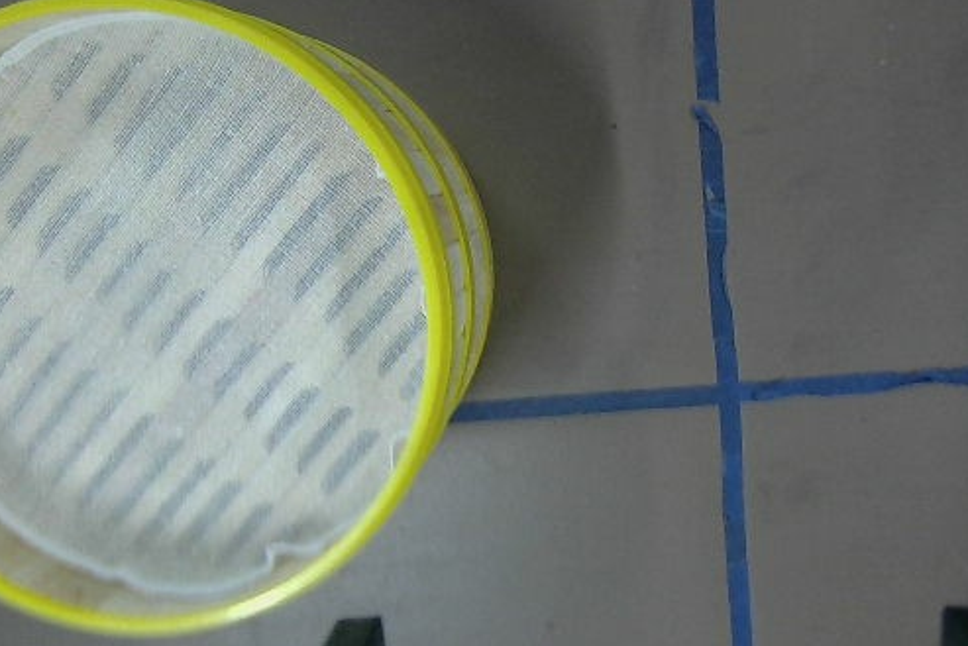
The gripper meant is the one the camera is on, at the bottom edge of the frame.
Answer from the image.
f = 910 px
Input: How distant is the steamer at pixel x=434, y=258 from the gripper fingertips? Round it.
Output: That's about 6 in.
